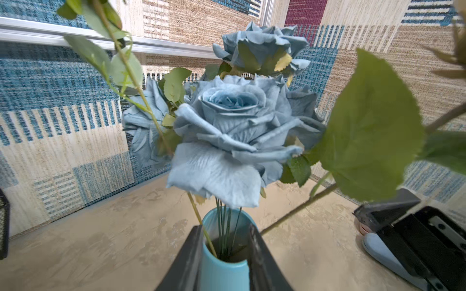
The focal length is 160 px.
From the wrist cam's point of view, where is the large leaf at column 372, row 140 relative to the gripper's aim, horizontally and vertically? (in centimeters) Round it. Format: JSON Positive means right and down.
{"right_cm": 10, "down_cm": -4}

How far is it, along the gripper's heading, from the fingertips to the large leaf at column 372, row 140? (in centimeters) Round it. Format: JSON
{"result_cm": 3}

State the distance between the gripper fingertips and the blue vase. (in centimeters) Round it. Format: JSON
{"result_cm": 10}

